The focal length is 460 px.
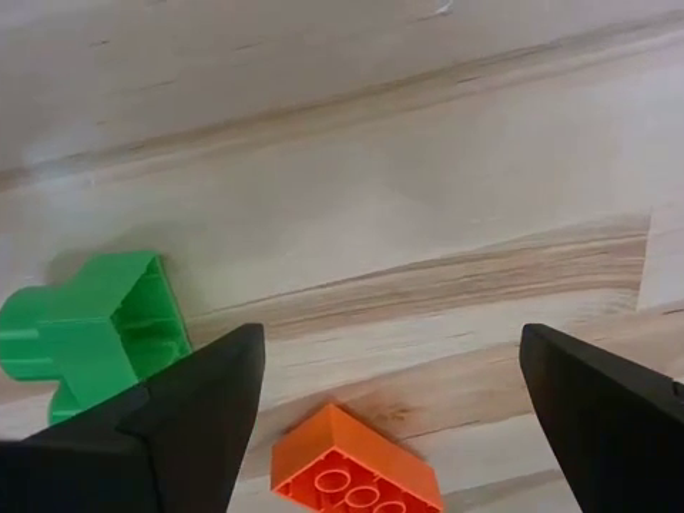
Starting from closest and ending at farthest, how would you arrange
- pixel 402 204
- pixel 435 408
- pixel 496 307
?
1. pixel 402 204
2. pixel 496 307
3. pixel 435 408

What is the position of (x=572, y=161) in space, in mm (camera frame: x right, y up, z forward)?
(68, 28, 134)

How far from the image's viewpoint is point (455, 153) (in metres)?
0.129

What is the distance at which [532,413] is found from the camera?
190 millimetres

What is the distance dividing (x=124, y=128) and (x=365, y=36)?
6.5 cm

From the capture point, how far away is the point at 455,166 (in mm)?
131

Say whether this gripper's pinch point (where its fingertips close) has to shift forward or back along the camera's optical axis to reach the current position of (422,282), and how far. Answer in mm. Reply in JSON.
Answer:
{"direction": "forward", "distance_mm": 42}

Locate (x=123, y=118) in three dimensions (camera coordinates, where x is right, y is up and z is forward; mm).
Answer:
(-55, 34, 117)

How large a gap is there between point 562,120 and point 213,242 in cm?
10.5

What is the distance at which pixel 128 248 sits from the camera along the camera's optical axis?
0.443 ft

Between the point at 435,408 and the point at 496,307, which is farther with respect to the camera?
the point at 435,408

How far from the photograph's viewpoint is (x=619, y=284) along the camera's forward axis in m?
0.159

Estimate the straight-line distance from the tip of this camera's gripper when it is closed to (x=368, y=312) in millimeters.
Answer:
46

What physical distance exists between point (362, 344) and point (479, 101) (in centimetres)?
8.7

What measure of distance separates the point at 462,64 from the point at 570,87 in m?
0.032

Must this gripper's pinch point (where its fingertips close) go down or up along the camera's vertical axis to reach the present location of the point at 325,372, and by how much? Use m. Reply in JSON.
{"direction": "down", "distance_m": 0.022}

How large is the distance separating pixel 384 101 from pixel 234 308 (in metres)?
0.078

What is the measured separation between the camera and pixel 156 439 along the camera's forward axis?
0.061 metres

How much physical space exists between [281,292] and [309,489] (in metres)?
0.076

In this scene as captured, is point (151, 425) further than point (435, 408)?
No

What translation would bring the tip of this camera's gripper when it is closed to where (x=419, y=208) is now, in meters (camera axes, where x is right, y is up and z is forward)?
(0.010, 0.034, 0.028)

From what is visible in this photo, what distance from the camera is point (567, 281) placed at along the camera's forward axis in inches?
6.15

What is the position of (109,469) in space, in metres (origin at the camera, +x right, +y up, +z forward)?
(-0.026, -0.024, 0.052)

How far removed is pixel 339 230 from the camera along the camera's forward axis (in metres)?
0.138

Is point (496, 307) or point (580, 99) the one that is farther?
point (496, 307)

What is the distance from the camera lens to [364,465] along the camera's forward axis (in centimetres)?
15.9

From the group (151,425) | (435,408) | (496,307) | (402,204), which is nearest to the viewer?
(151,425)
